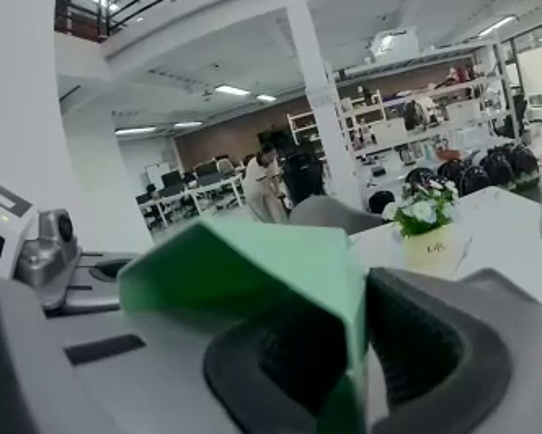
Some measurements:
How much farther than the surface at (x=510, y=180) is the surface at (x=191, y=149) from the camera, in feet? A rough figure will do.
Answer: Around 16 feet.
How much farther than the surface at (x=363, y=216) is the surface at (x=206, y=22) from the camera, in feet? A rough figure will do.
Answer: Around 3 feet.
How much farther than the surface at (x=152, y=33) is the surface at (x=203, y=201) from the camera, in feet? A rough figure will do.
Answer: Around 13 feet.
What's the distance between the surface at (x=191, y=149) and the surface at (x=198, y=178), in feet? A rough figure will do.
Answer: Around 3 feet.
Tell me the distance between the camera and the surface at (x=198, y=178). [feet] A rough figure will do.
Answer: Around 20 feet.
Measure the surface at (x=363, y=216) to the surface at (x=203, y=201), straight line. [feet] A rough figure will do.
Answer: Around 19 feet.
